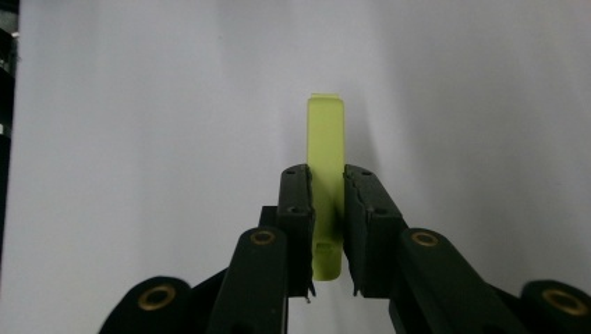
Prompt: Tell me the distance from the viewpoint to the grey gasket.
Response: I don't see any grey gasket in this image.

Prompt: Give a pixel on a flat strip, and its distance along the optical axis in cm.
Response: (x=325, y=194), 8.8cm

